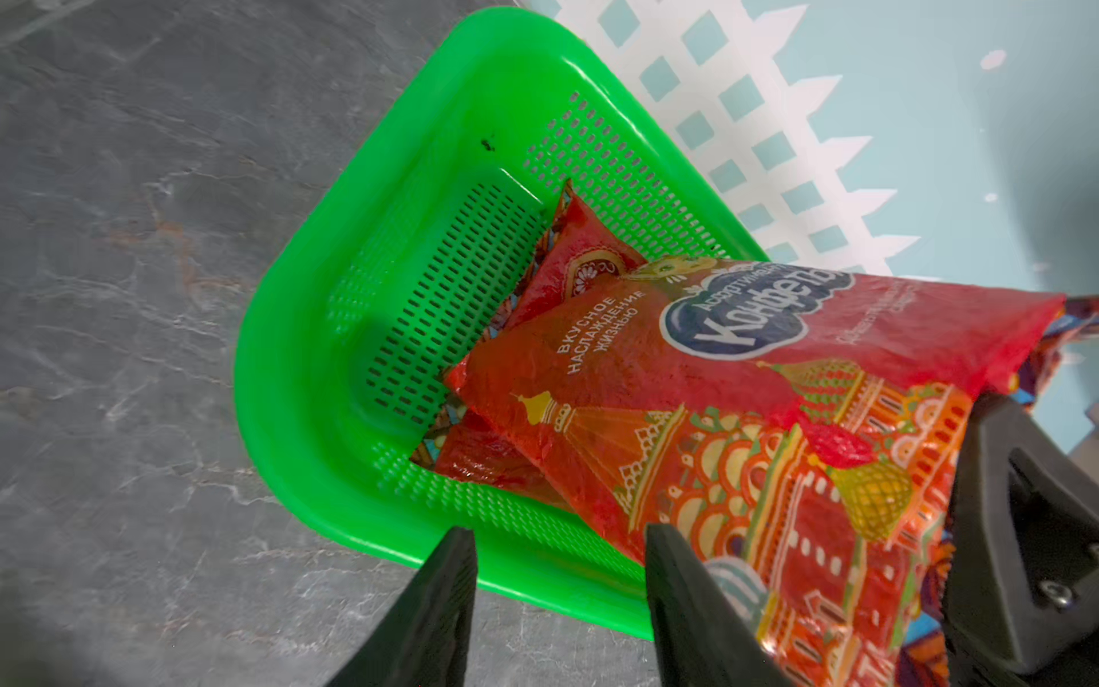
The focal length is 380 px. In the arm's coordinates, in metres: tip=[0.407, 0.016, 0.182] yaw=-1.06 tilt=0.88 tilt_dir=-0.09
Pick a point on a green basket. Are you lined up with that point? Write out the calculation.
Green basket: at (505, 91)
Where the gripper would land if lowered vertically: (554, 551)
Offset right in the picture ≈ 0.030 m, after correcting for the viewing angle (in raw pixels, the point is left of the landing spot)
Offset up in the picture ≈ 0.219 m
Picture right, in the arm's axes = (cos(yaw), sin(yaw)) = (cos(-1.06), sin(-1.06)) = (0.489, -0.872)
Picture up, in the arm's axes = (-sin(yaw), cos(yaw)) = (0.872, 0.489)
Move = offset right × picture right + offset up × picture up = 0.030 × (0.489, -0.872) + 0.219 × (0.872, 0.489) = (0.206, 0.081) m
Goal = tip + move = (0.407, 0.016) + (0.206, 0.081) = (0.613, 0.097) m
Distance to move = √(0.206² + 0.081²) = 0.221 m
Lined up (within 0.02 m)? 0.221 ≥ 0.02, so no
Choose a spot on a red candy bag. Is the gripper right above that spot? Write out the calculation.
Red candy bag: at (742, 402)
Where the gripper would land if lowered vertically: (554, 551)
Offset right in the picture ≈ 0.079 m
Offset up in the picture ≈ 0.036 m
Picture right, in the arm's axes = (cos(yaw), sin(yaw)) = (cos(-1.06), sin(-1.06)) = (0.489, -0.872)
Picture up, in the arm's axes = (-sin(yaw), cos(yaw)) = (0.872, 0.489)
Move = offset right × picture right + offset up × picture up = 0.079 × (0.489, -0.872) + 0.036 × (0.872, 0.489) = (0.070, -0.051) m
Goal = tip + move = (0.407, 0.016) + (0.070, -0.051) = (0.477, -0.035) m
Distance to move = √(0.070² + (-0.051)²) = 0.087 m
Lined up (within 0.02 m)? 0.087 ≥ 0.02, so no
